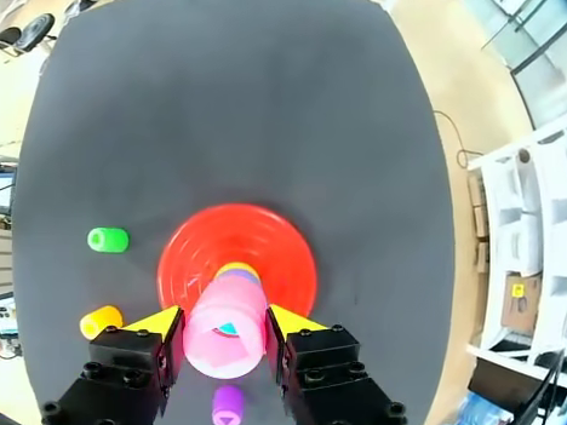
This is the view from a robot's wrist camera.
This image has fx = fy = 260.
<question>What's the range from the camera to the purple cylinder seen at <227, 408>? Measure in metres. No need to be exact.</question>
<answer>0.21 metres</answer>
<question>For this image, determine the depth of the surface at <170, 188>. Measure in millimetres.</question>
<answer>272 millimetres</answer>
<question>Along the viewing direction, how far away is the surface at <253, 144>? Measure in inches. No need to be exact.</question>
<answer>12 inches</answer>
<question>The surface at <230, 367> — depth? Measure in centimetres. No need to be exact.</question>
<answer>8 centimetres</answer>
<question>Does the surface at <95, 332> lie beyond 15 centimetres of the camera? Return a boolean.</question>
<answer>true</answer>
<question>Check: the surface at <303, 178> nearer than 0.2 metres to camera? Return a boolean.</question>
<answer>false</answer>
